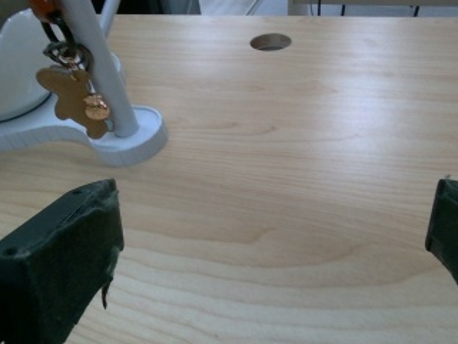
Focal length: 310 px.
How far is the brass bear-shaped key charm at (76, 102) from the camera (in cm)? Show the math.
Actual span ≈ 5.3 cm
Endpoints: (56, 66), (97, 138)
Span in the image = √((97 - 56)² + (138 - 66)²) = 83 px
Depth = focal length · actual span / span in the image = 310 · 5.3 / 83 = 19.8 cm
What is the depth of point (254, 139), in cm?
24.6
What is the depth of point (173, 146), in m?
0.247
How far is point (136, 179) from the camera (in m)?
0.225
